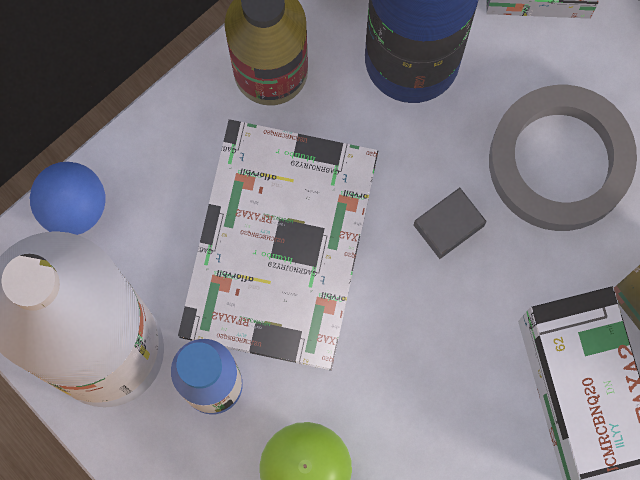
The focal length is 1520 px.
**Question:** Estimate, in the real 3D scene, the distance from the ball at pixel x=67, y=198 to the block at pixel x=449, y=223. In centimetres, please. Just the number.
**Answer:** 28.7

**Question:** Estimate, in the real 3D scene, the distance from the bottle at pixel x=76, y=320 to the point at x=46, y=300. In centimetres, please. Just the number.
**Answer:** 4.3

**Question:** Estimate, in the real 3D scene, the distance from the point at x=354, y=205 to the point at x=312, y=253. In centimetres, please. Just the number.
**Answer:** 4.9

